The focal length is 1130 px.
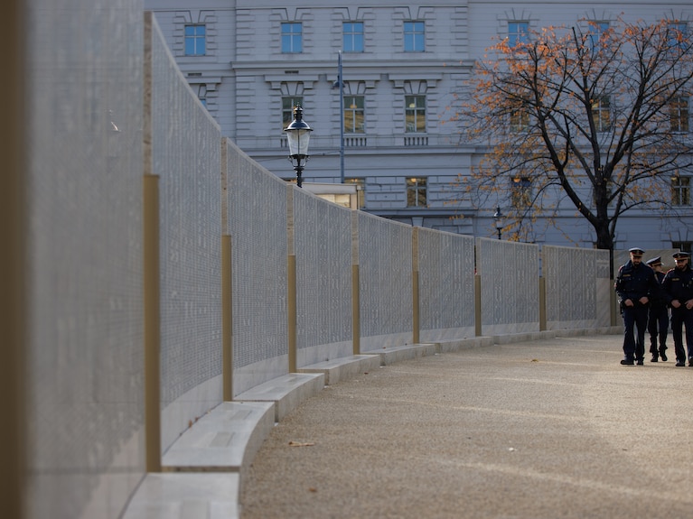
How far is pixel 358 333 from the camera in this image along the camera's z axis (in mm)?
16265

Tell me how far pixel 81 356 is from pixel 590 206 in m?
49.3

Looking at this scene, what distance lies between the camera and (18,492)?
2680mm

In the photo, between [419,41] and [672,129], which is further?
[419,41]

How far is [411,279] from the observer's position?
2021cm

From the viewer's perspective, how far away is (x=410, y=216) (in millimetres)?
51477

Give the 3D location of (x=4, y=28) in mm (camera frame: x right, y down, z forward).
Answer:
(-816, -551, 2700)

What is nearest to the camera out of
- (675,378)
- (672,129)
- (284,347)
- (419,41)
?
(284,347)

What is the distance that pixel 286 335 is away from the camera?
12053mm

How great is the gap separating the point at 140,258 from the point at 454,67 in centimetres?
4795

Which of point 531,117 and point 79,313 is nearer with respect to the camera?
point 79,313

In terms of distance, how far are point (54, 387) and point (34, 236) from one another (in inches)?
19.9

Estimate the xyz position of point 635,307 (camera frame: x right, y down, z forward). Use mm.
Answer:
(4715, 781, 18383)

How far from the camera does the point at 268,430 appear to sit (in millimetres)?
8364

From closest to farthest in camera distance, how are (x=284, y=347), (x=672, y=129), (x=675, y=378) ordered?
1. (x=284, y=347)
2. (x=675, y=378)
3. (x=672, y=129)

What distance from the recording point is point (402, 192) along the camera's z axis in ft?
169

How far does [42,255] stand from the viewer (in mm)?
3005

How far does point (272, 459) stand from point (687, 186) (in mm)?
48963

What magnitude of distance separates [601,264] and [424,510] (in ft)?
96.2

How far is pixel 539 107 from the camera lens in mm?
36324

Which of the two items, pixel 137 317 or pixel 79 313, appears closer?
pixel 79 313

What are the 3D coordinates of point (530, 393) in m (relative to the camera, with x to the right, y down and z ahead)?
(2.00, 1.45, 12.25)

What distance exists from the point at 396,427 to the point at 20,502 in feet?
21.1
